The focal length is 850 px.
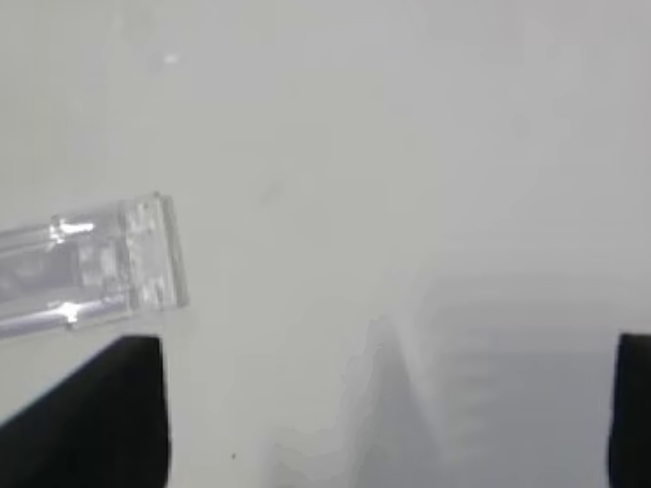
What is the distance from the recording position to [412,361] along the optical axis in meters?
0.284

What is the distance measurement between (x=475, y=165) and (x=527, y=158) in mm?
19

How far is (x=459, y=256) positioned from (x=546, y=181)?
43mm

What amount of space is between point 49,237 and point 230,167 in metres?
0.063

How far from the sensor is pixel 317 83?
30.7cm

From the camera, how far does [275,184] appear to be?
298 mm

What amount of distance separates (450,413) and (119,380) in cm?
19.2

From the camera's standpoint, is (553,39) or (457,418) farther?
(553,39)

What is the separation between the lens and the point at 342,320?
28.8 cm

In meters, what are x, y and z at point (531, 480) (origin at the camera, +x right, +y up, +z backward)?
(0.067, -0.076, -0.276)

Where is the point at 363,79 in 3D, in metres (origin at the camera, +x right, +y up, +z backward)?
(0.014, 0.060, -0.307)

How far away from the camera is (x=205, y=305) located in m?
0.288

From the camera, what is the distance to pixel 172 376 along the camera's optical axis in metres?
0.283

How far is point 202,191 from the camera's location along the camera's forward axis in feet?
0.975

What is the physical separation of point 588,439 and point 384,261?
9.0cm

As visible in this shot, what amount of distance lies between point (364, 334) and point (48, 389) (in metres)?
0.102

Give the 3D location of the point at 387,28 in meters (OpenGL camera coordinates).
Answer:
(0.023, 0.079, -0.312)

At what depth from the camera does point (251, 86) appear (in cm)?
30.6

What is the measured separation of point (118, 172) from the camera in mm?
299

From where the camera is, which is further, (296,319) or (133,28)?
(133,28)
